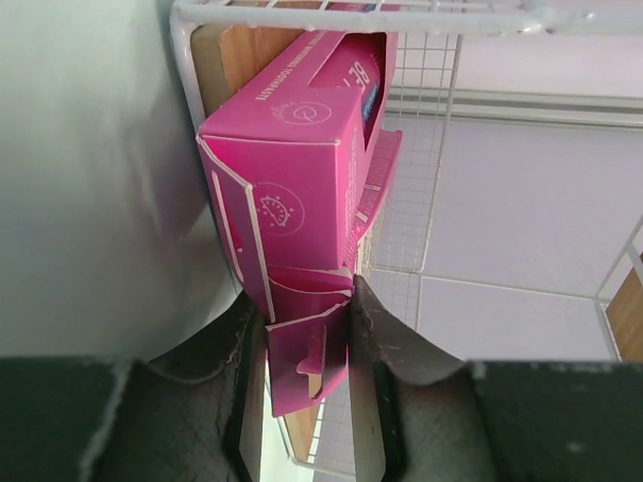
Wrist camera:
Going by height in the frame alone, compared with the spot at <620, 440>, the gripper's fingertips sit higher.
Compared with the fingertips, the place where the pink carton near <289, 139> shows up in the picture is higher.
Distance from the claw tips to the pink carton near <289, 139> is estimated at 73 millimetres.
